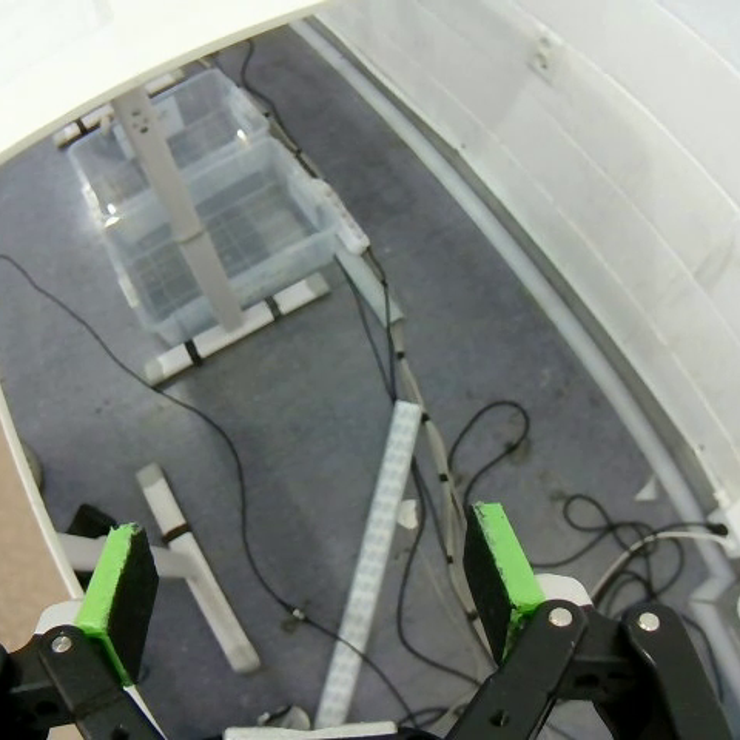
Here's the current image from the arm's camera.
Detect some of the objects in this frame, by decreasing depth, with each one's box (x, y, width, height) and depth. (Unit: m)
1. clear plastic bin: [69, 69, 199, 151]; 1.578 m
2. clear plastic bin: [105, 139, 233, 206]; 1.474 m
3. white power outlet: [314, 179, 56, 77]; 1.387 m
4. black cable: [532, 493, 122, 88]; 1.158 m
5. white perforated metal strip: [314, 401, 108, 327]; 1.069 m
6. black cable: [396, 706, 54, 23]; 1.053 m
7. white power outlet: [529, 29, 34, 54]; 0.927 m

